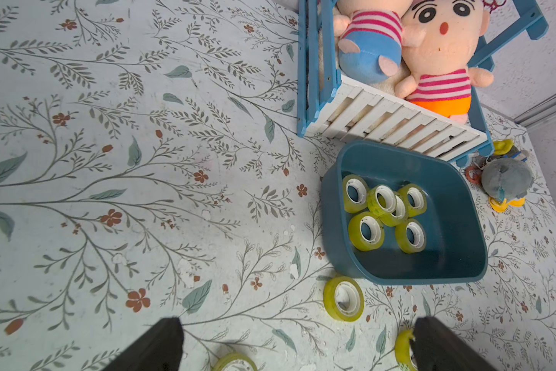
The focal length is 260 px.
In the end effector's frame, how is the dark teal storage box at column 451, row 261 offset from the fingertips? right 23.0 cm, down 19.4 cm, forward 24.7 cm
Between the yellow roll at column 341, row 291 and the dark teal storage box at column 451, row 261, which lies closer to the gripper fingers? the yellow roll
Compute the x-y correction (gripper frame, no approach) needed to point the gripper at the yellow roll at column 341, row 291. right 4.5 cm, down 16.7 cm
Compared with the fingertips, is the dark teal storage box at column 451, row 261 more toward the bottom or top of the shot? top
